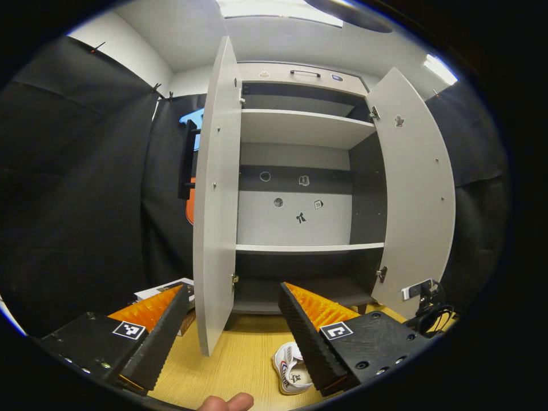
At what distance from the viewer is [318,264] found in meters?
0.680

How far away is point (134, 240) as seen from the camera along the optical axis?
2.313ft

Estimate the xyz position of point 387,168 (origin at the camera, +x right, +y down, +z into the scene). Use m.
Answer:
(0.361, -0.129, 0.480)

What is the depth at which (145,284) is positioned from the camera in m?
0.747

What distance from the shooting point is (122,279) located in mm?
588

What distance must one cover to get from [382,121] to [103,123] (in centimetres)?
109.0

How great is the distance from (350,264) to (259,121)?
0.690 m

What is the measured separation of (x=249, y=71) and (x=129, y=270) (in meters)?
1.149

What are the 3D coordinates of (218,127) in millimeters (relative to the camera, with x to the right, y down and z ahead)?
(-78, -134, 243)

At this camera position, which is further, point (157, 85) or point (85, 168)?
point (157, 85)

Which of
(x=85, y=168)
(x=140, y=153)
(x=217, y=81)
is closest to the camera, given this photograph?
(x=217, y=81)

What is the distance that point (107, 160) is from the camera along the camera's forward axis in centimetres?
52.0

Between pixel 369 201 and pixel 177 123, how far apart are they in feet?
3.411

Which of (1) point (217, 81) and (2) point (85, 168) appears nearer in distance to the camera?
(1) point (217, 81)

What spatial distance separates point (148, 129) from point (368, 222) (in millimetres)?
1177

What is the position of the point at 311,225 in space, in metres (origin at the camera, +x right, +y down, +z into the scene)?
(0.151, 0.088, 0.718)

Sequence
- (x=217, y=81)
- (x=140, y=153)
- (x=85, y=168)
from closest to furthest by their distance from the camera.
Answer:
(x=217, y=81)
(x=85, y=168)
(x=140, y=153)

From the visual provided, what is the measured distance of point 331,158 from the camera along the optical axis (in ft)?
2.383

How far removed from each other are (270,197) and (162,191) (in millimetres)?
547

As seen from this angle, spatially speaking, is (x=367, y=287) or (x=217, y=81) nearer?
(x=217, y=81)

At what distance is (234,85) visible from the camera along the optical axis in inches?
14.06

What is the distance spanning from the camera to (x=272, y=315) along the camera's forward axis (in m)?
0.543

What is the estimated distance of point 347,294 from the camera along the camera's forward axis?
0.493m
